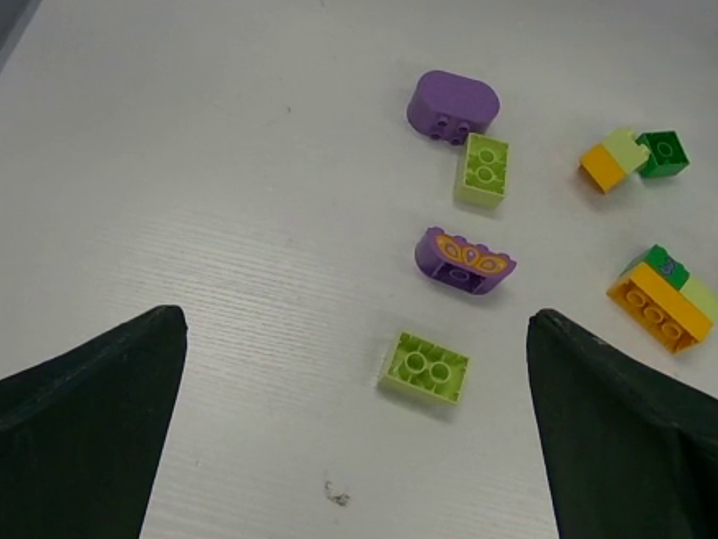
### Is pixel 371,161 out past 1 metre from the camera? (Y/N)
N

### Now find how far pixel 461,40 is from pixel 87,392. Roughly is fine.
about 0.49 metres

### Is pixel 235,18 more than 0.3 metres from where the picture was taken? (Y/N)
Y

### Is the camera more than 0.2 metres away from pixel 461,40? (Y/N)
Y

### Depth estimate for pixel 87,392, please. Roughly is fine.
about 0.10 metres

